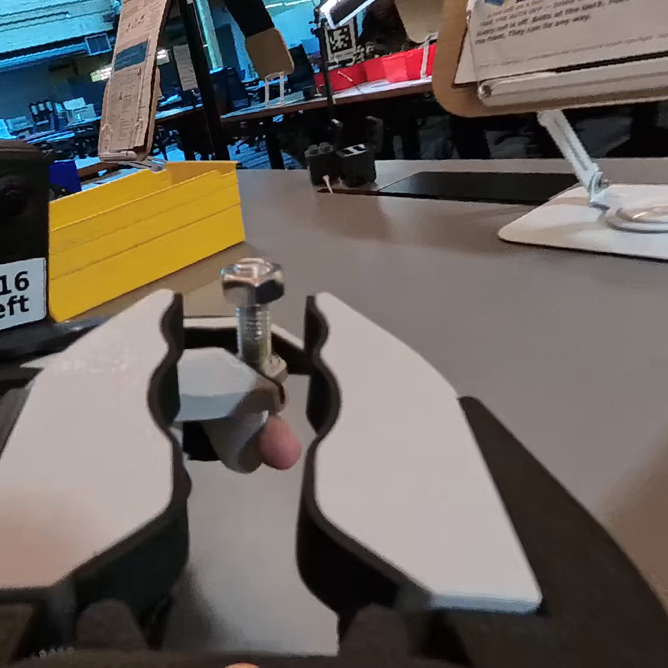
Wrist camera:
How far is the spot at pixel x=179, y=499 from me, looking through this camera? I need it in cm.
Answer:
7.2 centimeters
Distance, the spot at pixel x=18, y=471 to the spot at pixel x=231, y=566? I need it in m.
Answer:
0.199 meters
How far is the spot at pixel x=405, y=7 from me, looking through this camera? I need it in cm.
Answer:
212.7 centimeters
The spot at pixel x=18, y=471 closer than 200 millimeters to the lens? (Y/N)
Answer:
Y
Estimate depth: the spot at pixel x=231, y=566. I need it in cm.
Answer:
25.0 centimeters
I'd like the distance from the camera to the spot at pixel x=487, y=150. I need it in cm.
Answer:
255.9 centimeters
